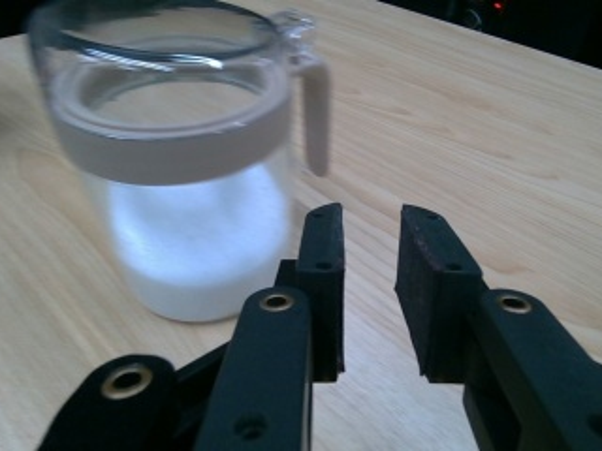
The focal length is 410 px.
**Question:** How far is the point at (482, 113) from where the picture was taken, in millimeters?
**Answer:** 321 mm.

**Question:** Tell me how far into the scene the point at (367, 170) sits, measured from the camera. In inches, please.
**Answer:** 10.3 in.

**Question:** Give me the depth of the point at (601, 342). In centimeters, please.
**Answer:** 17.1 cm.

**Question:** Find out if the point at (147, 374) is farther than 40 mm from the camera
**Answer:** Yep.

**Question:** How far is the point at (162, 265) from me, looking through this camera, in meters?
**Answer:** 0.158 m.

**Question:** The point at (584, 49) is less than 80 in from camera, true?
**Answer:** Yep.

